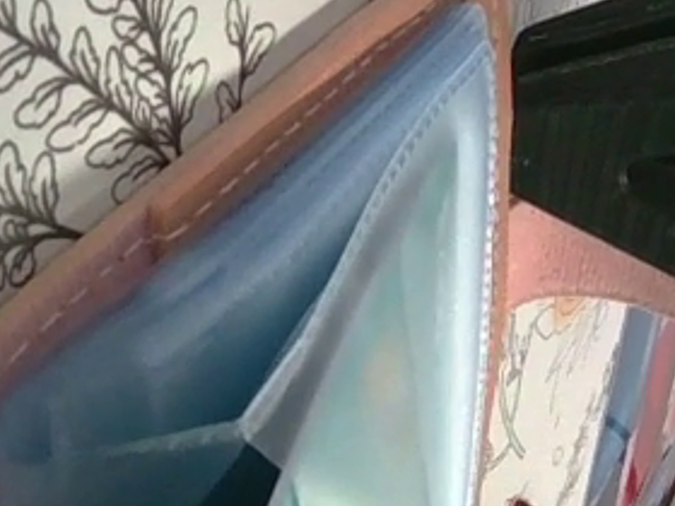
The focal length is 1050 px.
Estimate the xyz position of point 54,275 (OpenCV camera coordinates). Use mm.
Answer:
(-18, 1, 65)

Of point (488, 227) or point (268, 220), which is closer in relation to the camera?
point (268, 220)

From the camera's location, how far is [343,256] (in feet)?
0.27

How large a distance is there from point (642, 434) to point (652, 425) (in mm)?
19

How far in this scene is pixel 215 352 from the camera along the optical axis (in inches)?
2.74

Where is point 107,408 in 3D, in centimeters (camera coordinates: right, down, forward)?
(-1.4, 0.9, 6.2)

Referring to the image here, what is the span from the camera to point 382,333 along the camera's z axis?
0.299 feet

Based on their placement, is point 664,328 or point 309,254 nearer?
point 309,254

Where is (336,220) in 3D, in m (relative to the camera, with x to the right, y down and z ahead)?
(0.000, -0.002, 0.081)

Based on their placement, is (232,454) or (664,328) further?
(664,328)

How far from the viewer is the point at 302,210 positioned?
78mm

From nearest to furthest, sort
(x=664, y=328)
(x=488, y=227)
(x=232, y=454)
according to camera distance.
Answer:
(x=232, y=454) → (x=488, y=227) → (x=664, y=328)

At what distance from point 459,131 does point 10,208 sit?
0.171ft

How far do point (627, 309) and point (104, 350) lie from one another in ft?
0.69

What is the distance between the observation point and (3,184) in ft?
0.20

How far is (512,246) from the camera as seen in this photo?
0.15 metres

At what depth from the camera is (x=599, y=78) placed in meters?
0.12

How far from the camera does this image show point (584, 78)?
0.389 ft

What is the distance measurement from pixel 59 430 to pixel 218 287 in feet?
0.05

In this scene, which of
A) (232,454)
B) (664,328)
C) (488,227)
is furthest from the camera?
(664,328)

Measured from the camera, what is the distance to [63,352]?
0.06 metres

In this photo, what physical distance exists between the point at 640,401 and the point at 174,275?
10.85 inches
